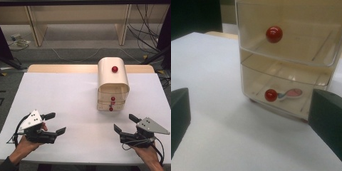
Operator: please estimate depth for the surface at x=224, y=88
Robot: approximately 31.3 cm
Operator: Camera-to-bottom knob near x=270, y=95 range?
Robot: approximately 20.5 cm
Operator: Find the depth of the surface at x=319, y=16.
Robot: approximately 14.8 cm
